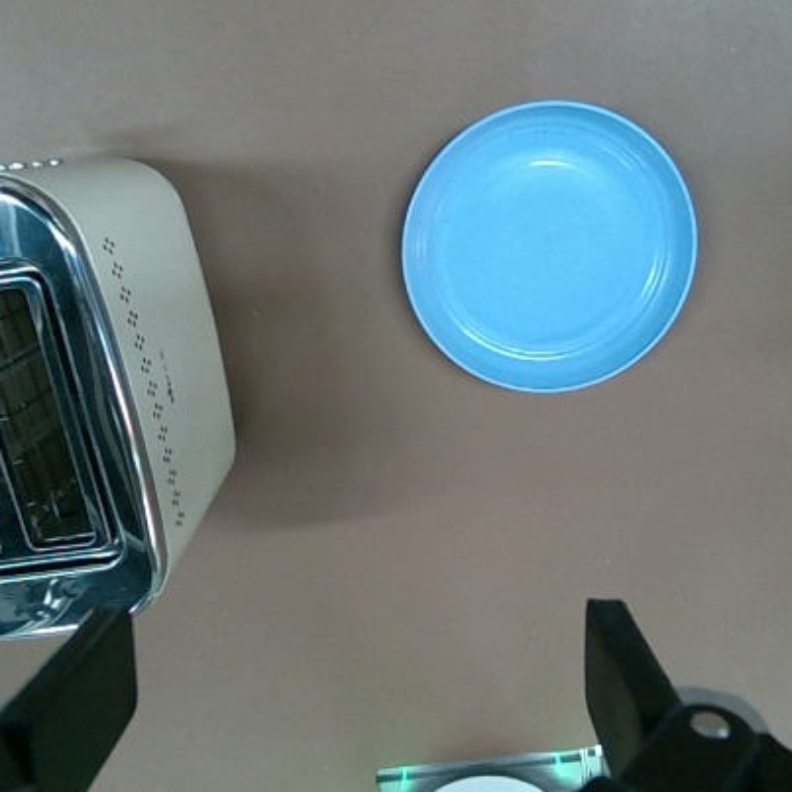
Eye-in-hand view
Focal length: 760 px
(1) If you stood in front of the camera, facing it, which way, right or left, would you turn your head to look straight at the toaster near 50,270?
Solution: Right.
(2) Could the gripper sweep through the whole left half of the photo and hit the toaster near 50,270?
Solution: Yes.
